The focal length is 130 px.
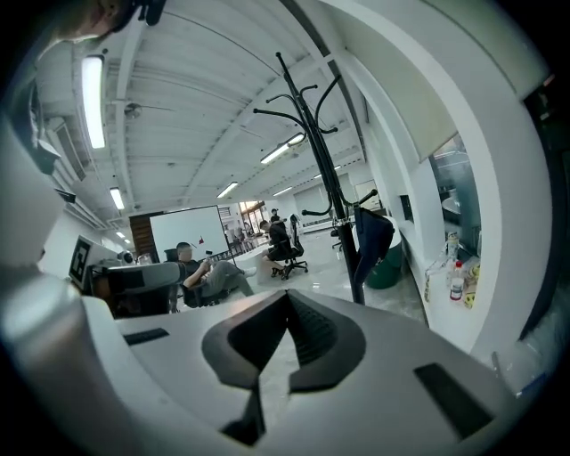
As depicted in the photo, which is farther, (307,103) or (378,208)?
(378,208)

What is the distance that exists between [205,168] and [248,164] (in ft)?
3.979

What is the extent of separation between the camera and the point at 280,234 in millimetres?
2645

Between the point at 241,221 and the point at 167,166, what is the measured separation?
2611 mm

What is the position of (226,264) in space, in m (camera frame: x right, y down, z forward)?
(-0.756, 0.507, 1.607)

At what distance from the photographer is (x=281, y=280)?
2.484 metres

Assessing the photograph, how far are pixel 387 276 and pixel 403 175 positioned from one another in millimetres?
1102

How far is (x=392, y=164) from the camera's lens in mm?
1747

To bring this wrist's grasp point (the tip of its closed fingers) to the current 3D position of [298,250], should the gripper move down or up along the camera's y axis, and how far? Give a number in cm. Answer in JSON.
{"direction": "down", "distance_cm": 44.1}

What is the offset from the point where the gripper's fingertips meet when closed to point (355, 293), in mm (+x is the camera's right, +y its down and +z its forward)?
(298, 230, 380)

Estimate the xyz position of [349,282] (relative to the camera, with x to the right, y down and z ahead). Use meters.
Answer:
(0.881, 0.791, 1.670)

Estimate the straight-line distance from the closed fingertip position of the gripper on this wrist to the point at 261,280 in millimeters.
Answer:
2883

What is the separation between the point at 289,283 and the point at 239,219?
112.09 inches

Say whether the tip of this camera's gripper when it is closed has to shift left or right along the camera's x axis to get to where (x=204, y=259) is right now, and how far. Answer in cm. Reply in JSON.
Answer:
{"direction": "left", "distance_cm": 143.8}

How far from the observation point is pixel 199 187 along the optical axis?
157.55 inches

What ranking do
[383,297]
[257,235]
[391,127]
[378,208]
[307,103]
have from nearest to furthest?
1. [391,127]
2. [383,297]
3. [307,103]
4. [378,208]
5. [257,235]

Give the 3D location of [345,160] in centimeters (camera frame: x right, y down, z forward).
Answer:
(221.6, -241.6, 449.3)

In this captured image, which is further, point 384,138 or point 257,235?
point 257,235

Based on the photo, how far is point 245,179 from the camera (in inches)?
166.68

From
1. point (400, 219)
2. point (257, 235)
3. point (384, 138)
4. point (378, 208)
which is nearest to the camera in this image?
point (384, 138)

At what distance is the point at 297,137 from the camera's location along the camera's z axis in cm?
242.5

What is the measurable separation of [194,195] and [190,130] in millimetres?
2957

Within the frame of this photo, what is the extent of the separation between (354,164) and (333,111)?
8.925ft

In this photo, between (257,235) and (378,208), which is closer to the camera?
(378,208)

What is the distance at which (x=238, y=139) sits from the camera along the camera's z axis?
2413 mm

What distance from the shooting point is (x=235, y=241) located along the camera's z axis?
4.201m

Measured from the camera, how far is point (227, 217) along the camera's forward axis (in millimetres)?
4271
